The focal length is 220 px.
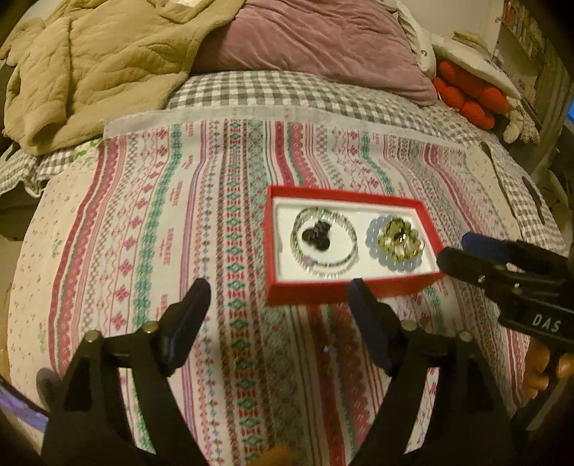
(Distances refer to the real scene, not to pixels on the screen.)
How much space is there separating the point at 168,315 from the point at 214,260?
0.416 feet

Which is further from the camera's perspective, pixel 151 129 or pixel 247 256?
pixel 151 129

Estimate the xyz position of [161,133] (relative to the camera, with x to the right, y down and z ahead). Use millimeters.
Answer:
(-178, -141, 283)

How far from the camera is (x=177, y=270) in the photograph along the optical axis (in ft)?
0.621

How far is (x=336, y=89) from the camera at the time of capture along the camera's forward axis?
41.3 centimetres

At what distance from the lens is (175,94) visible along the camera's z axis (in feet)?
1.080

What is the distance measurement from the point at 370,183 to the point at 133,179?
340mm

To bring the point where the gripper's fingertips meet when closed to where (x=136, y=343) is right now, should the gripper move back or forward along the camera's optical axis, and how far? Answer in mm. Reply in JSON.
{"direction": "back", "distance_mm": 72}

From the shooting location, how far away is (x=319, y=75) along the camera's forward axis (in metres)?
0.477

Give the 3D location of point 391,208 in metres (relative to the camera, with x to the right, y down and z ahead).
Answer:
(0.124, -0.019, 0.218)

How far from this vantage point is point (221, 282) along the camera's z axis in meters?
0.189

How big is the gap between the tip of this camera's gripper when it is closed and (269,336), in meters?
0.069

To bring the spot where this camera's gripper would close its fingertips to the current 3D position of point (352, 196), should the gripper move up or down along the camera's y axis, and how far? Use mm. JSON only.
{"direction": "up", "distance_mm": 63}

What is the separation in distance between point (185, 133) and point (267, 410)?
0.351m

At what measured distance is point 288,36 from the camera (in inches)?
16.48

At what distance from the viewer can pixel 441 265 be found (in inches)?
4.71

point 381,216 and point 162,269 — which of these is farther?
point 381,216

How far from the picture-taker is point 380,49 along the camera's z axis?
469 mm

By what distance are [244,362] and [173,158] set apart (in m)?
0.288

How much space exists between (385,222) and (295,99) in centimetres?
27.3

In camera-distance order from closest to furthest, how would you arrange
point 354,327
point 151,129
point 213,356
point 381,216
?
point 213,356
point 354,327
point 381,216
point 151,129

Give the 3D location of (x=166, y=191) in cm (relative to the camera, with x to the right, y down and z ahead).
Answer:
(-13.4, -4.2, 24.1)

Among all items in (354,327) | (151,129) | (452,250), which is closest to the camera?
(452,250)

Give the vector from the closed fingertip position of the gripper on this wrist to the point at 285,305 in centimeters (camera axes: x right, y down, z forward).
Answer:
(0.6, 3.5, 5.5)

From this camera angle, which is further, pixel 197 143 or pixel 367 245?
pixel 197 143

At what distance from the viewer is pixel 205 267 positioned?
195 mm

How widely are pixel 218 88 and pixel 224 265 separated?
0.330m
